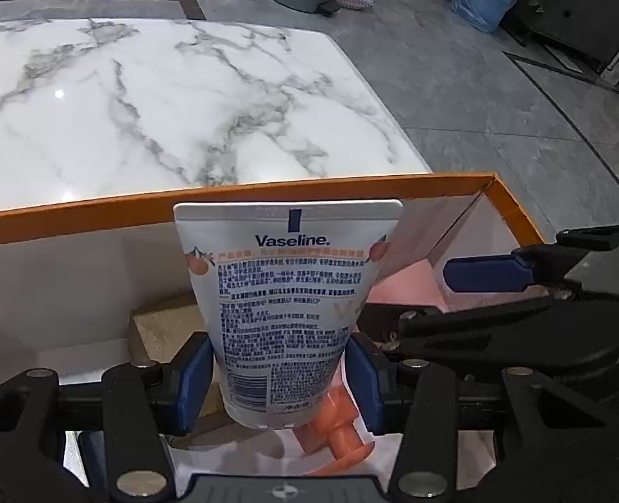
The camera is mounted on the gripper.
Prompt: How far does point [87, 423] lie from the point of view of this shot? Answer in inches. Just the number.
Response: 3.4

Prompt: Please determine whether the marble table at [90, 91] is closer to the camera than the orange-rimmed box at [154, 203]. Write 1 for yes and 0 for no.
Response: 0

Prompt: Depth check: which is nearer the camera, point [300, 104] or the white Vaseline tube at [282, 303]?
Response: white Vaseline tube at [282, 303]

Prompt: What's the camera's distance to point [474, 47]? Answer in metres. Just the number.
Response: 2.002

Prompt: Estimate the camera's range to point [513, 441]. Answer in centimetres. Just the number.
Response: 7.6

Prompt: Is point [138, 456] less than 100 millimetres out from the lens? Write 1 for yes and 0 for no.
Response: 1

